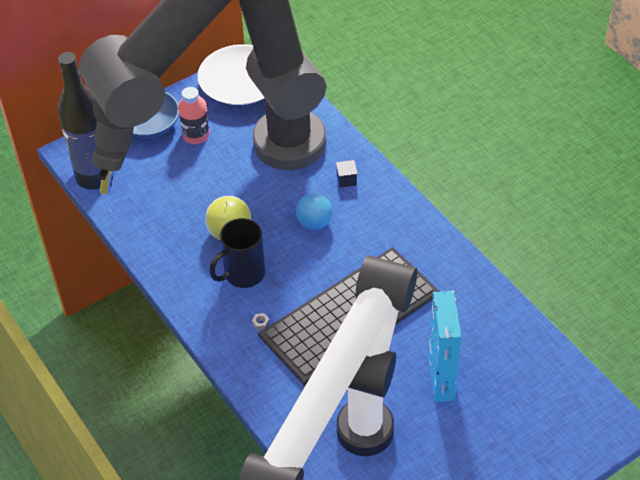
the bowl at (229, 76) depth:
2.61 meters
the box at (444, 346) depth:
1.99 meters
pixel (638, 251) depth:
3.17 meters
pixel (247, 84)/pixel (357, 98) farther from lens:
pixel (357, 98)
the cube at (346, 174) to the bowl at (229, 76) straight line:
0.38 meters
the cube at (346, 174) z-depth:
2.39 meters
